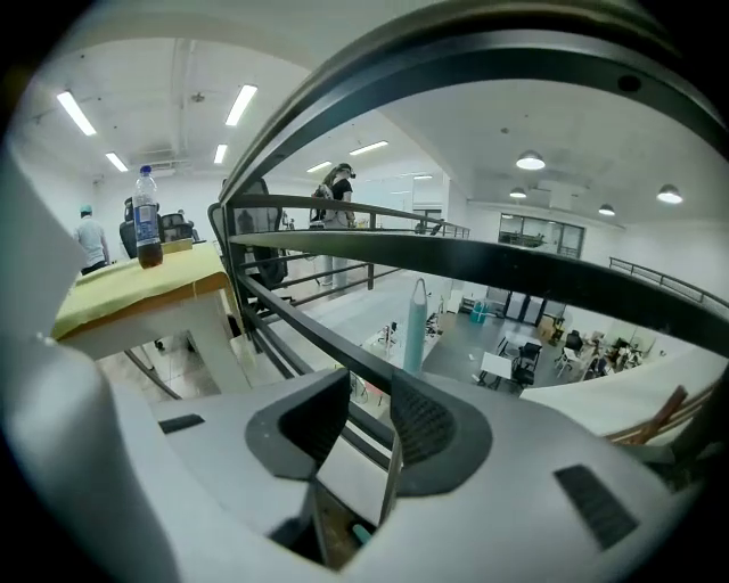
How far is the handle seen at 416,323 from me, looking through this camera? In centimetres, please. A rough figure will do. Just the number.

16

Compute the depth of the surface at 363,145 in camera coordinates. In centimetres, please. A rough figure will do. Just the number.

367

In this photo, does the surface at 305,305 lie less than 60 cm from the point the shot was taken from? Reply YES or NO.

NO.

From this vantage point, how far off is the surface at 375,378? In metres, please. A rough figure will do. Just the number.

0.22

